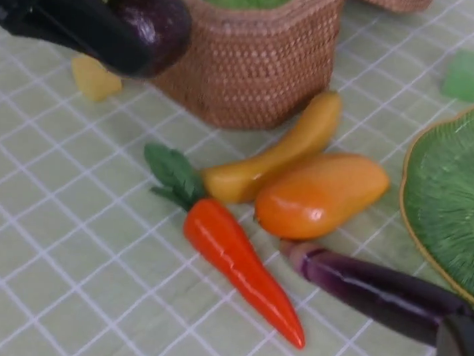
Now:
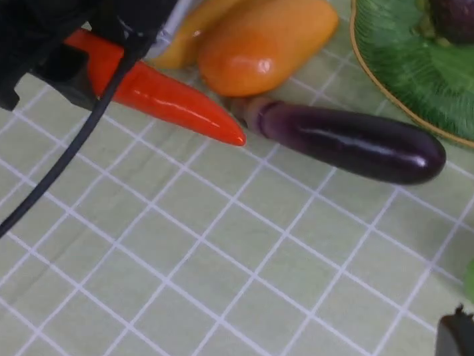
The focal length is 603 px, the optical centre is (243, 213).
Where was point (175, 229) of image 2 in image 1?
out of view
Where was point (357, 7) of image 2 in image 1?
[407, 175]
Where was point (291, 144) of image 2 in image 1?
[332, 292]
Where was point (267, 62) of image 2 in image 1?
[319, 212]
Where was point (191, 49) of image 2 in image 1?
[249, 190]
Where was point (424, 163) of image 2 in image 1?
hidden
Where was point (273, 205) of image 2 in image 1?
[308, 349]
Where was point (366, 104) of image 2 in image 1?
[406, 263]
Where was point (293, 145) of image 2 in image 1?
[334, 293]
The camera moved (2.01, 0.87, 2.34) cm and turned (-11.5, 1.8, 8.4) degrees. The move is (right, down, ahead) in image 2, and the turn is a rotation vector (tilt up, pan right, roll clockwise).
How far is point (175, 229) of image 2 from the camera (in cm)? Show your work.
Match in image 1: out of view, so can't triangulate
Estimated depth ≈ 44.7 cm
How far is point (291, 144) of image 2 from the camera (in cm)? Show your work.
Match in image 1: (332, 292)
Lens distortion: small
With the camera's turn undone = (332, 292) rotated by (11.5, -1.8, -8.4) degrees = (314, 158)
Parallax in x = 314 - 291 = 23 px
Pixels from centre = 314 - 243 = 71 px
Depth = (focal length · move right - pixels from centre · move ahead) / parallax = (603 · 2.01 - 71 · 2.34) / 23 = (1212.03 - 166.14) / 23 = 1045.89 / 23 = 45.5 cm
